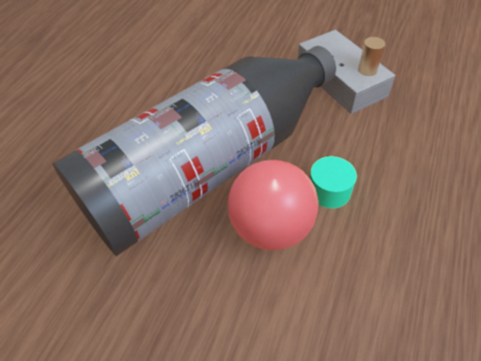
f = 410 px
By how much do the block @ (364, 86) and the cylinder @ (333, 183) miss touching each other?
roughly 6.9 centimetres
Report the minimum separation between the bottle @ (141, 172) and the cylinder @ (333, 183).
roughly 2.8 centimetres
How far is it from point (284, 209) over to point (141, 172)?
roughly 8.4 centimetres
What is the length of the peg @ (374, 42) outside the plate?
roughly 2.6 centimetres
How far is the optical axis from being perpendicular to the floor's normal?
roughly 52 deg
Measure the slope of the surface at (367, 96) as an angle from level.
roughly 90 deg
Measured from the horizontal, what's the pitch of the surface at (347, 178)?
roughly 0 deg
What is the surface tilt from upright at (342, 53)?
roughly 90 deg
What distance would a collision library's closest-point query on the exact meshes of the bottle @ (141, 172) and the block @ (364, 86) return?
roughly 0.8 centimetres
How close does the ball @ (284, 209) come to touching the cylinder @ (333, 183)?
roughly 1.1 centimetres
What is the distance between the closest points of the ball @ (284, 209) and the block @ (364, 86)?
roughly 10.4 centimetres
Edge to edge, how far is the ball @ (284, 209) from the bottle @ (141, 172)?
roughly 0.9 centimetres
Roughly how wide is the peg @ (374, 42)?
roughly 1.6 centimetres
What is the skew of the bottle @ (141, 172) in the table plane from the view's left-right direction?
roughly 41 deg
